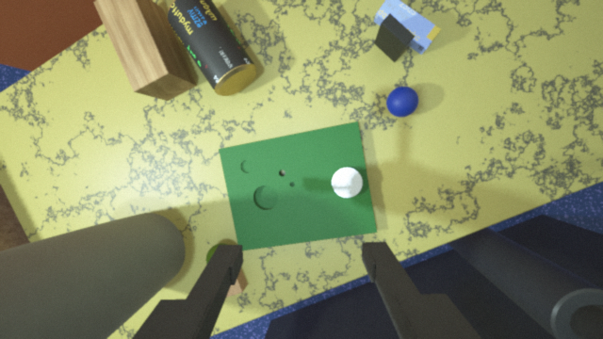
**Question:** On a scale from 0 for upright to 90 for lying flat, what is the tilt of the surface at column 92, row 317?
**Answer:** 1 degree

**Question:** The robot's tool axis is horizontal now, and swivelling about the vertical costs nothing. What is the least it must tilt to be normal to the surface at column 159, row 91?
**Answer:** 0 degrees

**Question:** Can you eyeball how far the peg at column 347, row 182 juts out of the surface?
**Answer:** 0.01 m

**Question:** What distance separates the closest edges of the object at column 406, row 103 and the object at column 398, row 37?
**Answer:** 0.04 m

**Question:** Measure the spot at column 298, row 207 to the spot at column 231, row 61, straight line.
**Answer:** 0.21 m

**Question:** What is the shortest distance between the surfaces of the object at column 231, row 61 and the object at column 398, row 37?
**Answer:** 0.16 m

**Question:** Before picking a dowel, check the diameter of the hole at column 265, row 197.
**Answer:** 0.04 m

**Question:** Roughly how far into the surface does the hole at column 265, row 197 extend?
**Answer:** 0.01 m

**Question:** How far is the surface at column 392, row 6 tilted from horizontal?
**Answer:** 0 degrees

